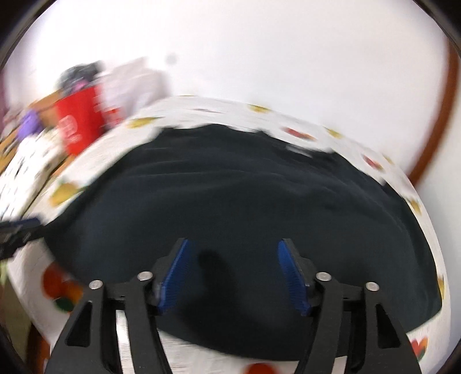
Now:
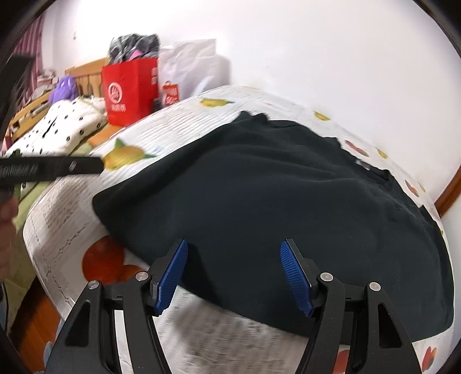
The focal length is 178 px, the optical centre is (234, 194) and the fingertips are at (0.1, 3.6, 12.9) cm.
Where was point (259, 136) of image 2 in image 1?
[165, 151]
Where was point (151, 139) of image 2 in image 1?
[85, 171]
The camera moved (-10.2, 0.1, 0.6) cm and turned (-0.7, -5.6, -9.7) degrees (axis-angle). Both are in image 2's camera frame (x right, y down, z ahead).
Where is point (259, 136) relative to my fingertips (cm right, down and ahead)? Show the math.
In image 1: (165, 151)
Lens distortion: too large to triangulate
Depth by eye ~ 22.6 cm
Right of the camera ~ 3.4 cm
Down from the camera ~ -7.8 cm
From the fingertips = (right, down, depth) - fingertips = (3.4, -7.8, 22.6) - (0.1, 3.6, 12.9) = (3.3, -11.4, 9.7) cm
Is that point where the fingertips would close? no
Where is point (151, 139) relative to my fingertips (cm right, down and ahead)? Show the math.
In image 1: (85, 171)
Lens distortion: too large to triangulate
Depth by eye ~ 24.6 cm
Right of the camera ~ -12.9 cm
Down from the camera ~ -8.7 cm
From the fingertips = (right, down, depth) - fingertips = (-12.9, -8.7, 24.6) - (0.1, 3.6, 12.9) = (-13.0, -12.3, 11.7) cm
Is that point where the fingertips would close? no
